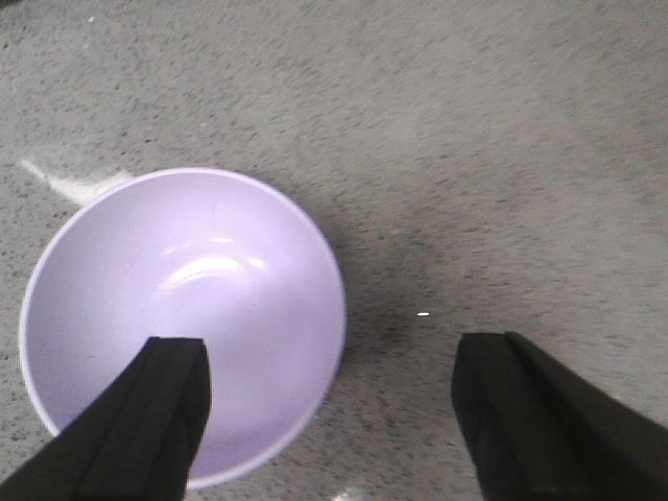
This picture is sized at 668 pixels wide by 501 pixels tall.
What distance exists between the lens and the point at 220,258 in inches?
10.76

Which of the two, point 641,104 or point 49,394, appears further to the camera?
point 641,104

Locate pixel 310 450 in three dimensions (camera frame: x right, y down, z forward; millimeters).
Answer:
(-13, 105, 256)

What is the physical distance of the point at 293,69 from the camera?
0.327m

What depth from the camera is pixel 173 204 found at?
0.860ft

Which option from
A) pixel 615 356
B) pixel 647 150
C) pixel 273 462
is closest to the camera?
pixel 273 462

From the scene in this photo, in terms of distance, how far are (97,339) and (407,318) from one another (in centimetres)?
15.2

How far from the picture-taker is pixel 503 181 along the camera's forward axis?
0.308 meters

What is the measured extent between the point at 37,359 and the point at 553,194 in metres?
0.275

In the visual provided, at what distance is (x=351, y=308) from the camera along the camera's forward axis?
11.00 inches

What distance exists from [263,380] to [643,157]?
0.258 metres

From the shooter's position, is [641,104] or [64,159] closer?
[64,159]

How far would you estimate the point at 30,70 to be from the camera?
31.6 centimetres

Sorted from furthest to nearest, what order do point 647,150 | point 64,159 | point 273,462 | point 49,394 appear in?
1. point 647,150
2. point 64,159
3. point 273,462
4. point 49,394

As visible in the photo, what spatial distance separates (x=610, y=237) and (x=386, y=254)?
5.05 inches

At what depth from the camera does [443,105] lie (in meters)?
0.323

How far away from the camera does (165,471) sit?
82mm

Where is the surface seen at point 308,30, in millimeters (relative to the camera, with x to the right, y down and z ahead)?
(-18, -132, 337)

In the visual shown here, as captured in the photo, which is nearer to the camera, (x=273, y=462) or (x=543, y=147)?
(x=273, y=462)

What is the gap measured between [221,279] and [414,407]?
0.119 meters

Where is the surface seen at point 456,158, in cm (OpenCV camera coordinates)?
(7.2, -4.6, 31.2)

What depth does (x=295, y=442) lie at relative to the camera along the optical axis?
0.259 metres

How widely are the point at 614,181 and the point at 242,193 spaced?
0.715 feet
